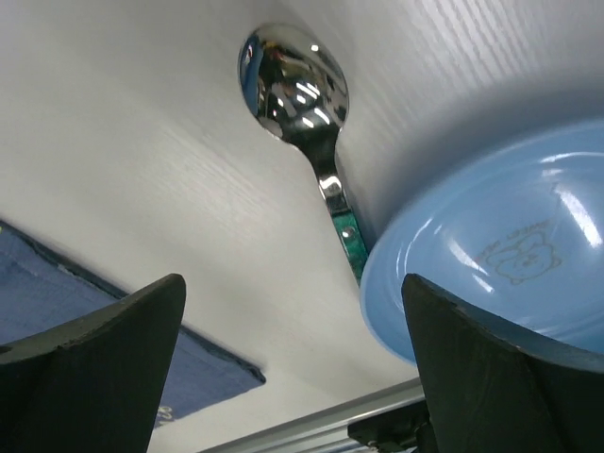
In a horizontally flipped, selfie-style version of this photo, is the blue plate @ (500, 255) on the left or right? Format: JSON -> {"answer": "left"}
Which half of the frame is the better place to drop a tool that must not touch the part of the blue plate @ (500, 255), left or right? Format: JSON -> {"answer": "left"}
